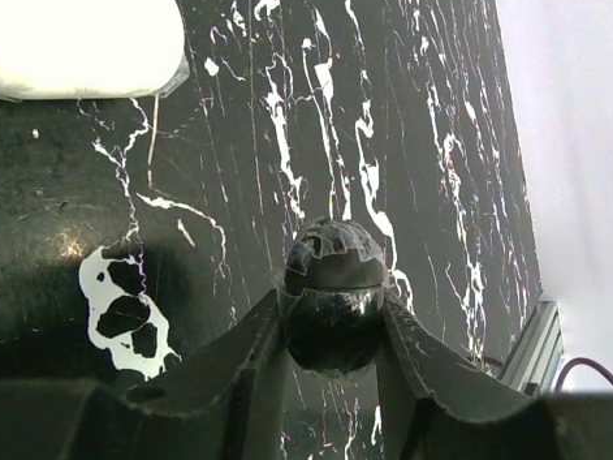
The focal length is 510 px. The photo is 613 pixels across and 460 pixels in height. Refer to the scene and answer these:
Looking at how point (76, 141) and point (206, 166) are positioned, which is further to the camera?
point (206, 166)

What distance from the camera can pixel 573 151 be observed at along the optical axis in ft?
2.056

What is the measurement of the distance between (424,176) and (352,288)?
255 mm

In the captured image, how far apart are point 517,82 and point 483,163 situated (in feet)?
0.732

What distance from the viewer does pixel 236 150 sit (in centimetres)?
19.8

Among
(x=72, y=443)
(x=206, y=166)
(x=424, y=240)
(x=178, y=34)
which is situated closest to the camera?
(x=72, y=443)

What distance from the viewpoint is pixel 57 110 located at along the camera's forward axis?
0.466 feet

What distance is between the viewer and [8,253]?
0.419ft

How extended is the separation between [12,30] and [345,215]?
170 millimetres

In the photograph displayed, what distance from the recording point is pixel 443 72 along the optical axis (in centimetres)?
40.5

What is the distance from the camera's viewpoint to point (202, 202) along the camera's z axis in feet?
0.595

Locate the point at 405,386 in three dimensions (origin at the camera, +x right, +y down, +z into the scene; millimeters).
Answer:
(16, 25, 79)

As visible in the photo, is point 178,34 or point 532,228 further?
point 532,228

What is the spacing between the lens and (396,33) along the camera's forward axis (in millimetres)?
337

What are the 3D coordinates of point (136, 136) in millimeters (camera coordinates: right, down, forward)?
(-53, -29, 162)

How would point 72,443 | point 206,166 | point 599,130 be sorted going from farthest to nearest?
point 599,130
point 206,166
point 72,443

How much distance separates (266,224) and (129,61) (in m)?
0.085

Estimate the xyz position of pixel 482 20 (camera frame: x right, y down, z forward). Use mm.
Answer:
(187, -223, 529)

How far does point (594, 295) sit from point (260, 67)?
2.038ft

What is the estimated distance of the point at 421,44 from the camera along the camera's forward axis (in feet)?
1.224

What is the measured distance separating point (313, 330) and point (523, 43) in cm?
63.9

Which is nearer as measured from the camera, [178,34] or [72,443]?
[72,443]

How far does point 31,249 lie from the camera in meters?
0.132
